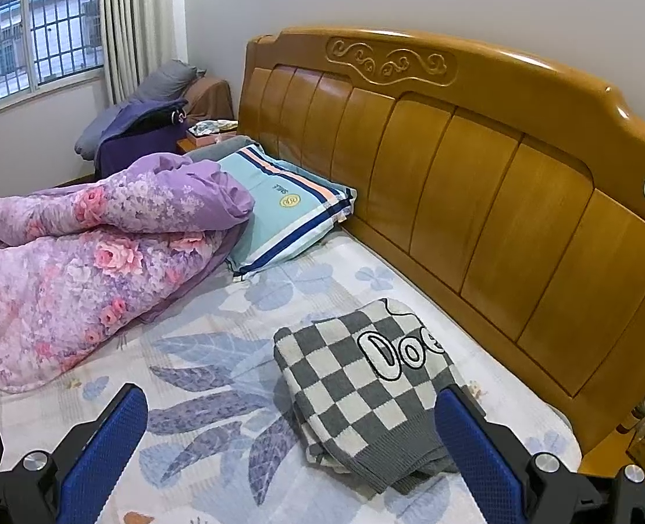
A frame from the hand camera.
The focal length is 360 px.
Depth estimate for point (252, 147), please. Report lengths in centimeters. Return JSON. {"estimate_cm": 138}
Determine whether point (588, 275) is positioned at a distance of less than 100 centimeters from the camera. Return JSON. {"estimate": true}
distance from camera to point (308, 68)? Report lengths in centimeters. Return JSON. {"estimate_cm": 113}
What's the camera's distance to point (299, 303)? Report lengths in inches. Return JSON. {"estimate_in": 34}
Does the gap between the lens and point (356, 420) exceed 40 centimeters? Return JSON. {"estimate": true}
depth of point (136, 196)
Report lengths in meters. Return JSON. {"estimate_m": 0.73}
